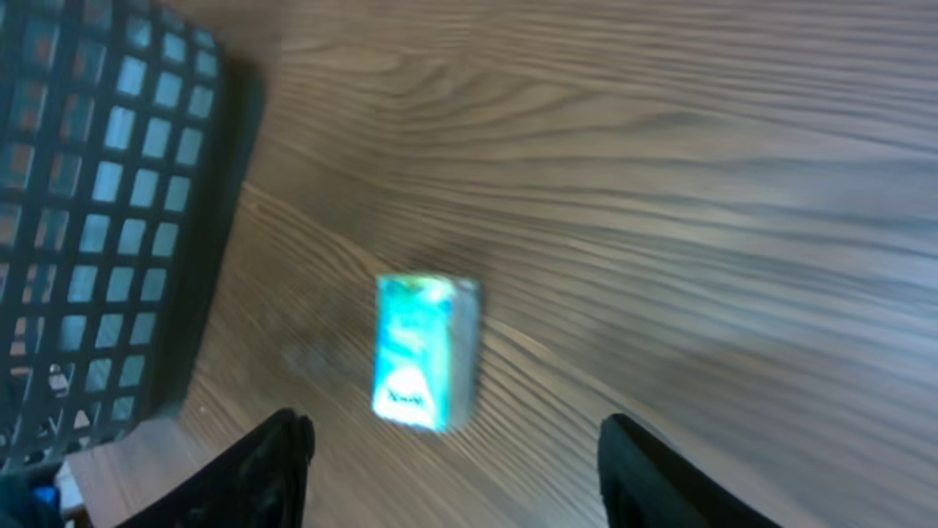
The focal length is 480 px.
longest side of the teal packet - 7.3 cm.
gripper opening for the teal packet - 5.2 cm.
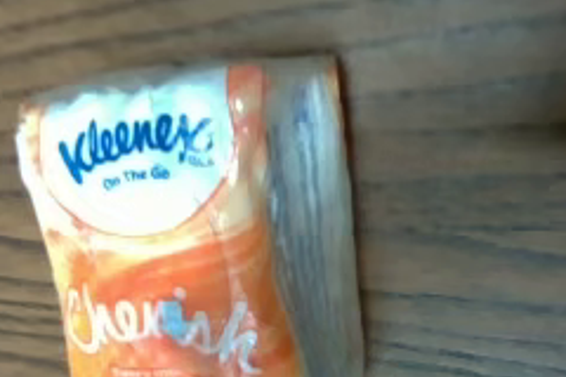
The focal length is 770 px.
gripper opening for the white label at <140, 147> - 2.3 cm.
